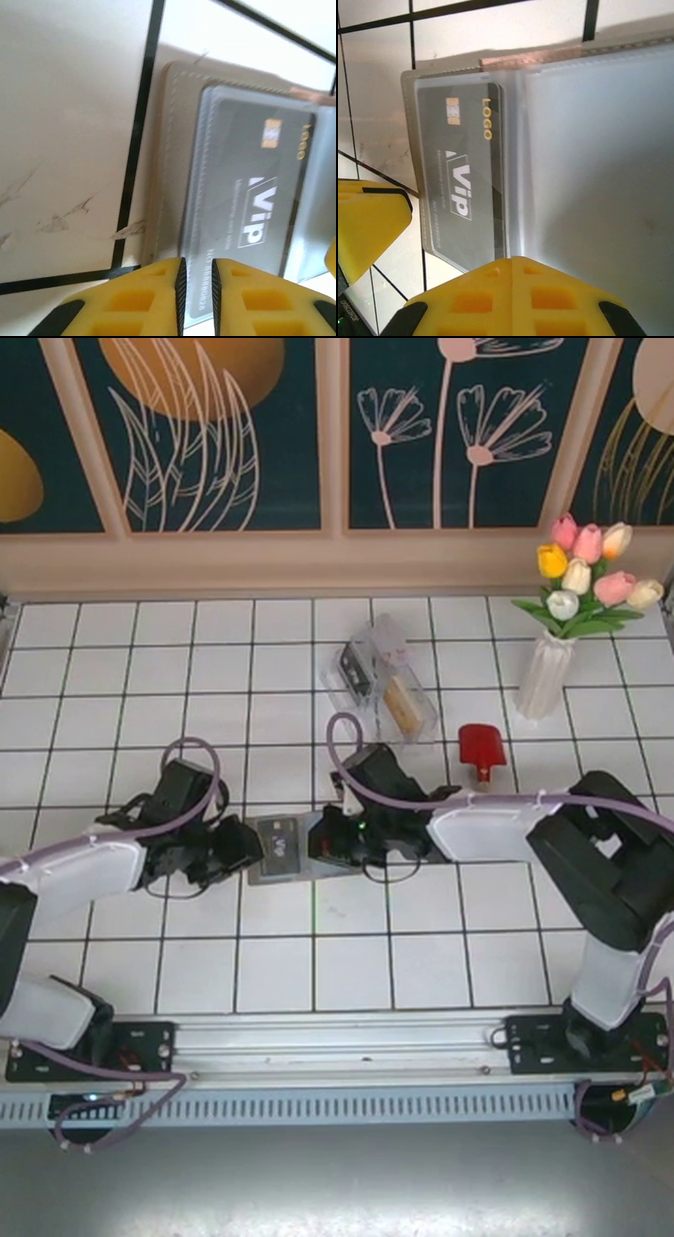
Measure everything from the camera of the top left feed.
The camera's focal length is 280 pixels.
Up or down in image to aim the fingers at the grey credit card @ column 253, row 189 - Up
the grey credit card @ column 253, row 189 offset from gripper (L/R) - 0.022 metres to the right
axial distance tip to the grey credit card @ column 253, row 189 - 0.028 metres
